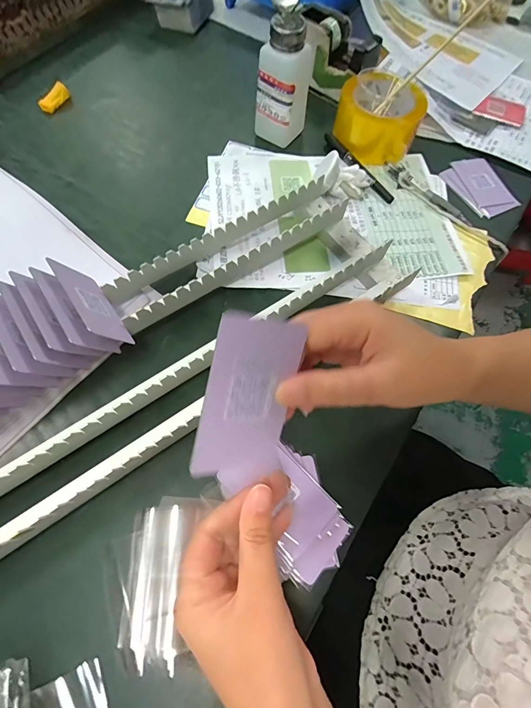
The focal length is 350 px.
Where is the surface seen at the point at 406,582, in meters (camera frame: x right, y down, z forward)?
(0.140, 0.227, 0.350)

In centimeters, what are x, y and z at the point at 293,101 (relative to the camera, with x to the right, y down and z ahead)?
(3.4, -30.8, 42.9)

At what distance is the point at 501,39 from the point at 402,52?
0.680ft

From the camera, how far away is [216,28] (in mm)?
583

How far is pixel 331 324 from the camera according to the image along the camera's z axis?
195 millimetres

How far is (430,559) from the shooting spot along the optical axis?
0.351 m

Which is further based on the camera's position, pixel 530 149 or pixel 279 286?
pixel 530 149

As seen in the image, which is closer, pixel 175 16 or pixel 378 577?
pixel 378 577

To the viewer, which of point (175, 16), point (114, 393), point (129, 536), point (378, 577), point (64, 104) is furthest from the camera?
point (175, 16)

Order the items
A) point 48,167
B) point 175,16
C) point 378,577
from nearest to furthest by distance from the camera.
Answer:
point 378,577
point 48,167
point 175,16

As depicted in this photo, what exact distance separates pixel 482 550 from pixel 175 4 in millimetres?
826

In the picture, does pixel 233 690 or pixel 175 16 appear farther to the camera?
pixel 175 16

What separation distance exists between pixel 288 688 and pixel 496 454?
1.140 metres

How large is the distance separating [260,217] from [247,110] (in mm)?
234

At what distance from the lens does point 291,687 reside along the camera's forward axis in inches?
6.87

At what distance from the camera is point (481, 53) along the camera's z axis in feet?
1.860

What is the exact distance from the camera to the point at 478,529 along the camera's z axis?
358 millimetres

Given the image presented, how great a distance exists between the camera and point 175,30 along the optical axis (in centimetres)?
57.5

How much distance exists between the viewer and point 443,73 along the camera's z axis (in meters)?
0.531

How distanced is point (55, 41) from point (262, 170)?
0.407 metres

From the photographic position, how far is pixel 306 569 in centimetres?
27.0

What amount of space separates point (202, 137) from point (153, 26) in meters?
0.264

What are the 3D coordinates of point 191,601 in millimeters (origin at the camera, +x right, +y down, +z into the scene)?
(-41, 137, 194)
